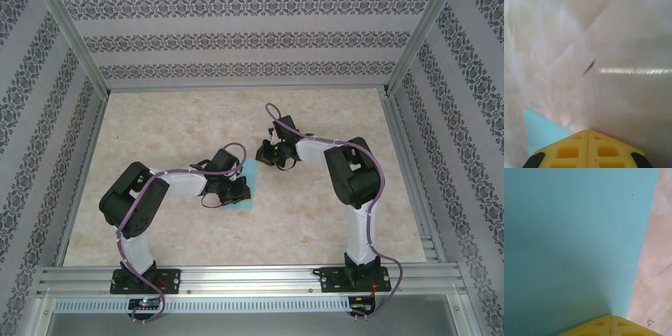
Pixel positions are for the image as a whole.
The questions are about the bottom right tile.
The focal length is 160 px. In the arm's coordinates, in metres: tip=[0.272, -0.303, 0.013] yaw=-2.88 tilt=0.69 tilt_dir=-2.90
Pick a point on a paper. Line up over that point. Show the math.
Paper: at (559, 244)
Going straight down, the gripper lands at: (609, 323)
Offset right in the picture ~ -0.023 m
Offset up in the picture ~ 0.054 m
Picture right, in the arm's axes = (cos(yaw), sin(yaw)) = (cos(-2.88), sin(-2.88)) = (-0.966, -0.259)
Picture up, in the arm's axes = (-sin(yaw), cos(yaw)) = (0.259, -0.966)
Move = offset right * picture right + offset up * picture up = -0.023 * (-0.966, -0.259) + 0.054 * (0.259, -0.966) = (0.036, -0.046) m
New position = tip + move = (0.272, -0.303) + (0.036, -0.046) = (0.308, -0.349) m
Length of the move = sqrt(0.036**2 + (-0.046)**2) = 0.058 m
Lined up already (within 0.02 m)? 0.058 >= 0.02, so no
